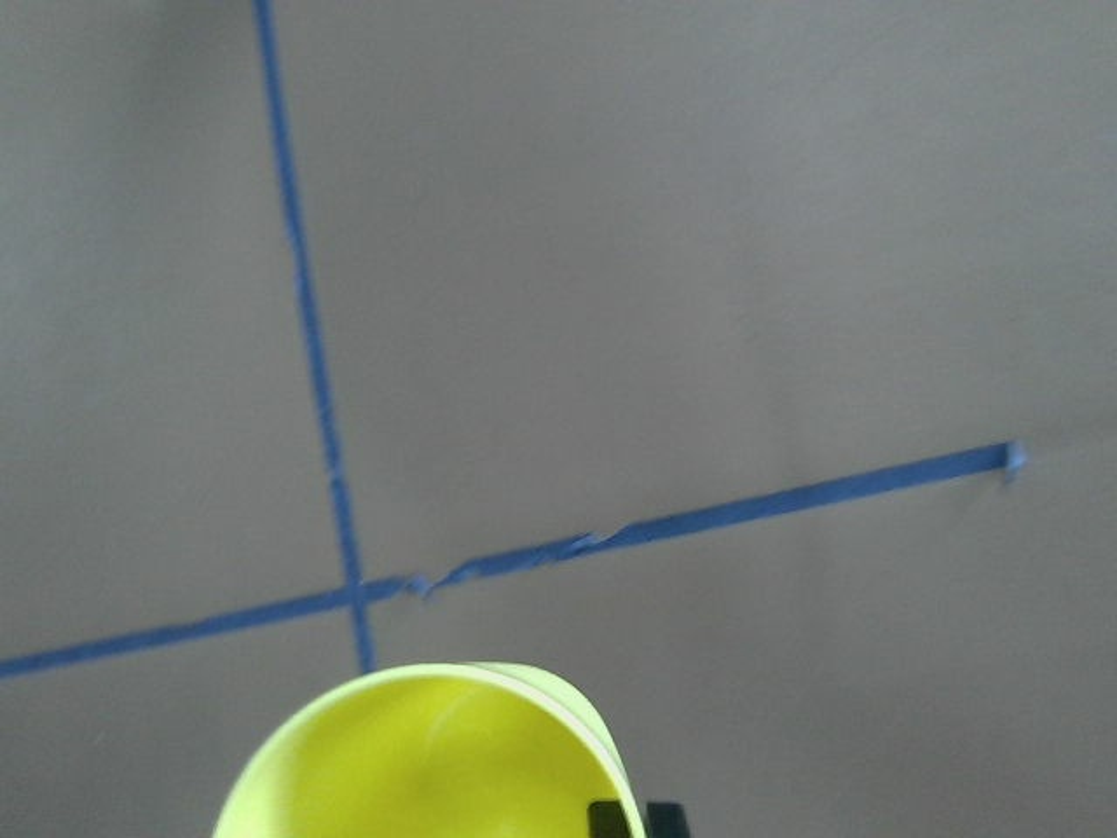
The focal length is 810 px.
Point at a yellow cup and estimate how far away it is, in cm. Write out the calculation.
Position in the image: (428, 749)
Endpoints: (260, 750), (615, 750)
Size in pixels = 615 − 260 = 355 px
Actual size ≈ 8.3 cm
Depth = focal length × actual size / size in pixels = 810 × 8.3 / 355 = 18.9 cm
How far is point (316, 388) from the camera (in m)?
0.412
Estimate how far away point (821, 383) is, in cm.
34.9
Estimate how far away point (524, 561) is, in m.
0.378
